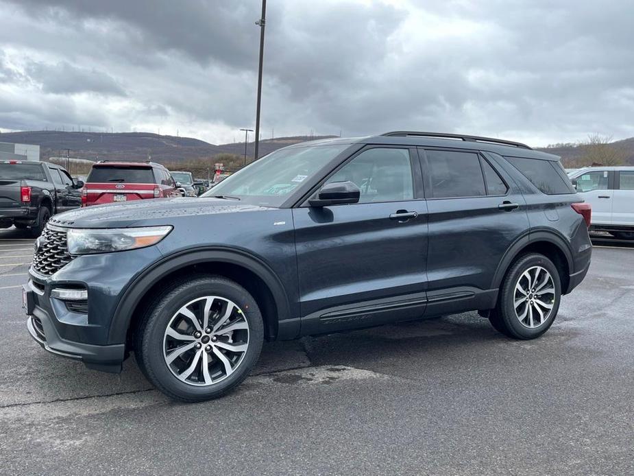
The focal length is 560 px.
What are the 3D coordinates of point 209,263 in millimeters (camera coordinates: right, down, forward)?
(-698, 167, 3613)

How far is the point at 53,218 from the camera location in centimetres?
379

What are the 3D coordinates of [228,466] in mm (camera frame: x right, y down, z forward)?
(-440, 1134, 2771)

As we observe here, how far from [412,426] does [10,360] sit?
10.2 feet

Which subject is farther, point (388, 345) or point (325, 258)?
point (388, 345)

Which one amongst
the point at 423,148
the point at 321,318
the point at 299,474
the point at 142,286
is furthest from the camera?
the point at 423,148

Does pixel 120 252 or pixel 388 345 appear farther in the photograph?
pixel 388 345

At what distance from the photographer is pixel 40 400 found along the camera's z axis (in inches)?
140

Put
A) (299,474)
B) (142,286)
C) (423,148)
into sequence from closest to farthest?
(299,474) → (142,286) → (423,148)

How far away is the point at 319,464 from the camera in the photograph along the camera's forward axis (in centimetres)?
281

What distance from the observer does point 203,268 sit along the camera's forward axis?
365 centimetres

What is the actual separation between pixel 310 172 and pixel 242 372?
1.52 m

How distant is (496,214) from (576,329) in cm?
171

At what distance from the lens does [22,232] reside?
48.6ft

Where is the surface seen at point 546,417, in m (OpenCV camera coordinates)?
(1.41, 1.10, 3.43)

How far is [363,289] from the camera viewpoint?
4.04 meters

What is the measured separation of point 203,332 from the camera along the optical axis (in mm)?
3520

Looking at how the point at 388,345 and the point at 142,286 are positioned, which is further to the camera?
the point at 388,345

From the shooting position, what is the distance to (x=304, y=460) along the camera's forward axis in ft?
9.33

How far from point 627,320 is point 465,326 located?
6.01 feet

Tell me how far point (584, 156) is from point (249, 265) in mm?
44803

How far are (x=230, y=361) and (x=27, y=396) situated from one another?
1.32m

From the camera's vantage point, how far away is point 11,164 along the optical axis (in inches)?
517
